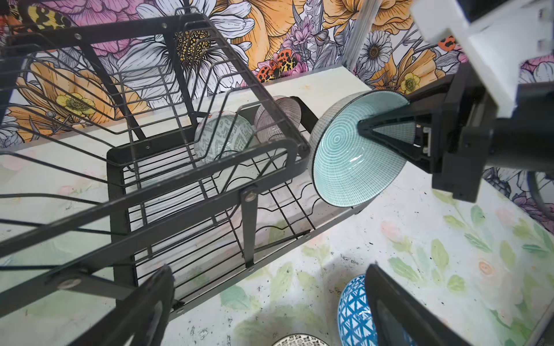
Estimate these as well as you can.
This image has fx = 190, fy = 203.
[request] Are you pointing at the bowls at <345, 167> closely enough that the miss is under 40 millimeters?
[reply] no
[request] In the approach direction, what's the distance between the fingertips and the bowls at <345, 167>? In mm, please. Tell me briefly.
[reply] It's 144 millimeters.
